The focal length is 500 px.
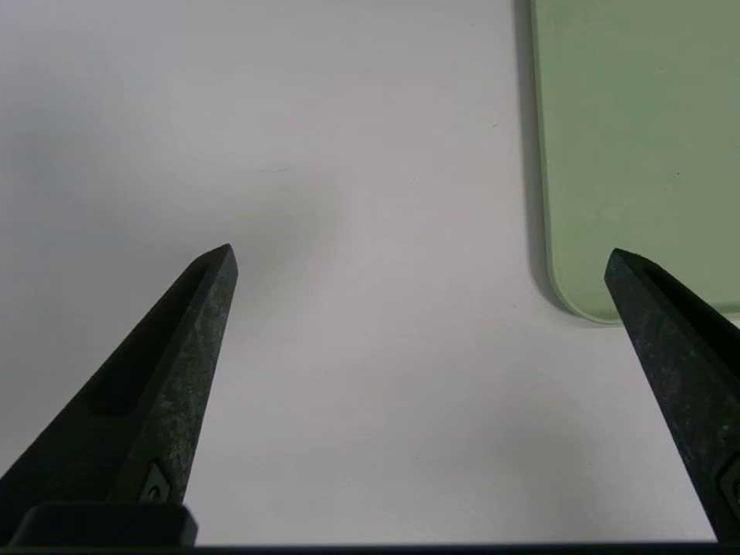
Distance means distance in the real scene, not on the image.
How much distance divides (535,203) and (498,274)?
4.7 cm

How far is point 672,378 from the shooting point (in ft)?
0.310

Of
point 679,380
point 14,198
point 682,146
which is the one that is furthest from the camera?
point 682,146

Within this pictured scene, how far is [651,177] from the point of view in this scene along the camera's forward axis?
0.290 m

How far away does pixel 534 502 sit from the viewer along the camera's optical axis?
0.274 m

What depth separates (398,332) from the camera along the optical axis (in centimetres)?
27.6

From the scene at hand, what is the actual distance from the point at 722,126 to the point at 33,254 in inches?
15.87

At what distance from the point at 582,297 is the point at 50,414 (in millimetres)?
296

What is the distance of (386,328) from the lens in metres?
0.276

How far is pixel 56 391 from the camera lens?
0.263m

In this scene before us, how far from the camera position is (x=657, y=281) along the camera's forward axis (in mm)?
107

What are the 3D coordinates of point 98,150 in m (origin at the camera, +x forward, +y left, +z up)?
(0.274, 0.148, 0.069)

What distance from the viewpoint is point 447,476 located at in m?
0.272

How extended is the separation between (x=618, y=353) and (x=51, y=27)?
1.209 feet

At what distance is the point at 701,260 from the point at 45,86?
38.6 centimetres

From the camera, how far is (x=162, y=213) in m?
0.273

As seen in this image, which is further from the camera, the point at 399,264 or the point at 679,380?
the point at 399,264

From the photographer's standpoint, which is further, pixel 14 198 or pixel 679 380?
pixel 14 198

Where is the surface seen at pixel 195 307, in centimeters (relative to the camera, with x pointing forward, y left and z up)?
(9.7, 3.4, -0.6)

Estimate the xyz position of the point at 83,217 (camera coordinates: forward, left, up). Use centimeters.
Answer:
(27.0, 15.4, 3.2)

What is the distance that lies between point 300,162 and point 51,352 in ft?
0.547

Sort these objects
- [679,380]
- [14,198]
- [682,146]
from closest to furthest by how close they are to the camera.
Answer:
[679,380] → [14,198] → [682,146]
